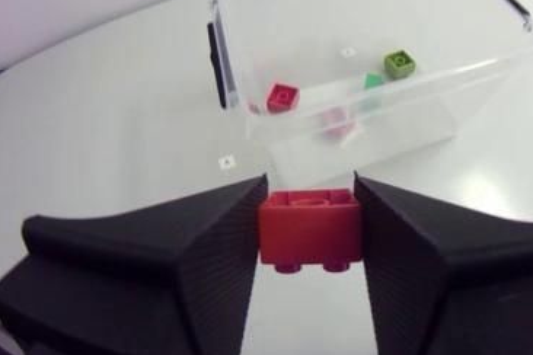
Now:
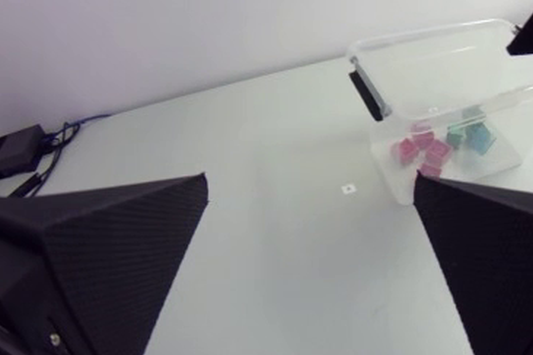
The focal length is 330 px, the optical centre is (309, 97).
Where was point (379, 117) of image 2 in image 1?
[224, 103]
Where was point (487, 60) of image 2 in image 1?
out of view
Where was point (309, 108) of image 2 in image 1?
[194, 50]
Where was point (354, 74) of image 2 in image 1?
[211, 27]
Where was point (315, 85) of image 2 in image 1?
[206, 17]
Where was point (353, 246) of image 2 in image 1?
hidden
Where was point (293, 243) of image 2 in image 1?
hidden
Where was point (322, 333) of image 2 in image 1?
hidden
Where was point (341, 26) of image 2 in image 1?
out of view
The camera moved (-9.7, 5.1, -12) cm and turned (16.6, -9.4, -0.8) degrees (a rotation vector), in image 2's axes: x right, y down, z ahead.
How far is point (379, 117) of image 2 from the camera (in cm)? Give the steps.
Same point in image 1: (224, 103)
Lens distortion: small
Without the rotation = (224, 103) rotated by (-16.6, 9.4, 0.8) degrees = (277, 200)
Shift in x = 277 - 379 = -102 px
Pixels from centre = 277 - 309 = -32 px
Depth = (focal length * move right - pixels from centre * move ahead) / shift = (330 * (-9.7) - (-32) * (-12)) / (-102) = (-3201 - 384) / (-102) = -3585 / (-102) = 35.1 cm
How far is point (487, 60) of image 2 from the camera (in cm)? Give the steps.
Same point in image 1: out of view, so can't triangulate
Estimated depth ~ 49.8 cm
